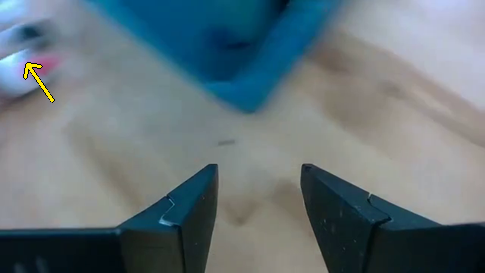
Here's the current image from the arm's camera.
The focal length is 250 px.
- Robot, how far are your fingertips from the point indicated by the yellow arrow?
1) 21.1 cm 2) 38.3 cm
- 1
